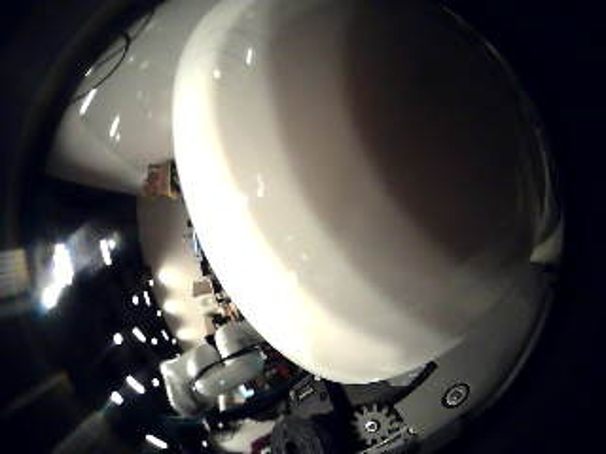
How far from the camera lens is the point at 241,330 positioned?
32.6 cm

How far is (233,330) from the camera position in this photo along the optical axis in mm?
321

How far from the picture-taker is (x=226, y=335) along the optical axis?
0.973 ft
